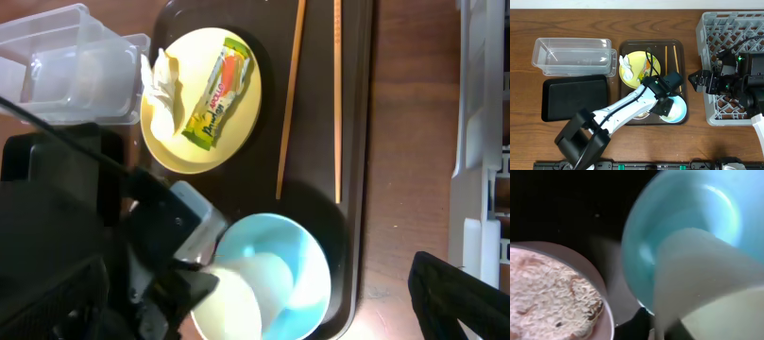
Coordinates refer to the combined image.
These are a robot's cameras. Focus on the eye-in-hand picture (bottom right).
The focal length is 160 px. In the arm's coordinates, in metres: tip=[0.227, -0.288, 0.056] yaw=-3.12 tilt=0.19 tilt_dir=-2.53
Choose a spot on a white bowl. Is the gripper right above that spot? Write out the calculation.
White bowl: pixel (540, 292)
Spot straight below the gripper: (648, 300)
Offset right in the picture ≈ -0.084 m
Offset up in the picture ≈ -0.006 m, after correcting for the viewing angle (in raw pixels, the point is above the landing spot)
Picture right, in the arm's axes = (cos(yaw), sin(yaw)) = (cos(-3.12), sin(-3.12)) = (-1.000, -0.022)
Picture up, in the arm's axes = (-sin(yaw), cos(yaw)) = (0.022, -1.000)
Move = offset right * picture right + offset up * picture up = -0.084 * (-1.000, -0.022) + (-0.006) * (0.022, -1.000) = (0.084, 0.008) m
Goal = tip + move = (0.227, -0.288) + (0.084, 0.008) = (0.311, -0.280) m
Distance to move = sqrt(0.084^2 + 0.008^2) = 0.084 m
Lined up (within 0.02 m)? 0.084 >= 0.02, so no
